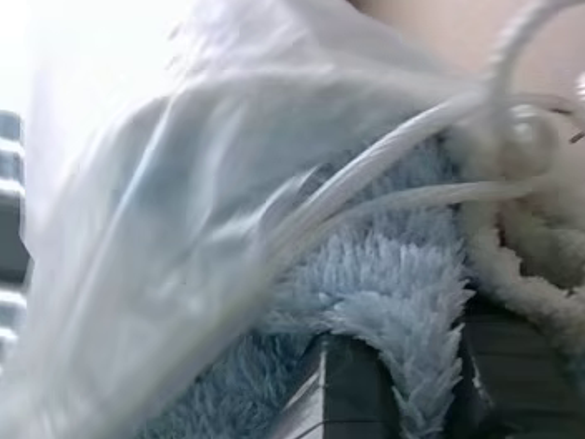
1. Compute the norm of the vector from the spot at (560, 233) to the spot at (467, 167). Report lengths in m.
around 0.016 m
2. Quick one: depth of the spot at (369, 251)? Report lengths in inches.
around 3.1 in
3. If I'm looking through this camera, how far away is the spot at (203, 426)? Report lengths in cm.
around 8.1 cm
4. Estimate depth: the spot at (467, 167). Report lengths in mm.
around 83 mm
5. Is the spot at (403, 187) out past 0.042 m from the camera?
yes
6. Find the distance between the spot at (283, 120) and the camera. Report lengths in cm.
around 9.0 cm
